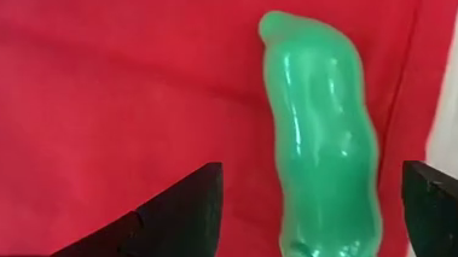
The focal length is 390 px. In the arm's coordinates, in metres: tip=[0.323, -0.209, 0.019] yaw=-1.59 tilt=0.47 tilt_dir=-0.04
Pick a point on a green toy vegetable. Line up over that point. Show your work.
Green toy vegetable: at (314, 76)
Going straight down, the gripper lands at: (302, 180)
Error right in the image ~ 0.003 m
Error up in the image ~ 0.028 m
Image right, in the arm's axes = (cos(yaw), sin(yaw)) = (cos(-1.59), sin(-1.59)) = (-0.019, -1.000)
Image up, in the arm's axes = (-sin(yaw), cos(yaw)) = (1.000, -0.019)
Move = error right * image right + error up * image up = 0.003 * (-0.019, -1.000) + 0.028 * (1.000, -0.019) = (0.028, -0.004) m
Target = tip + move = (0.323, -0.209) + (0.028, -0.004) = (0.351, -0.213) m
Length of the move = sqrt(0.028**2 + (-0.004)**2) = 0.028 m
Lined up already (within 0.02 m)? 0.028 >= 0.02, so no
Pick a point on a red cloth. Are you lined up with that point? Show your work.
Red cloth: at (73, 0)
Going straight down, the gripper lands at: (302, 180)
Error right in the image ~ -0.075 m
Error up in the image ~ 0.060 m
Image right, in the arm's axes = (cos(yaw), sin(yaw)) = (cos(-1.59), sin(-1.59)) = (-0.019, -1.000)
Image up, in the arm's axes = (-sin(yaw), cos(yaw)) = (1.000, -0.019)
Move = error right * image right + error up * image up = -0.075 * (-0.019, -1.000) + 0.060 * (1.000, -0.019) = (0.061, 0.074) m
Target = tip + move = (0.323, -0.209) + (0.061, 0.074) = (0.384, -0.135) m
Length of the move = sqrt(0.061**2 + 0.074**2) = 0.096 m
Lined up (within 0.02 m)? 0.096 >= 0.02, so no
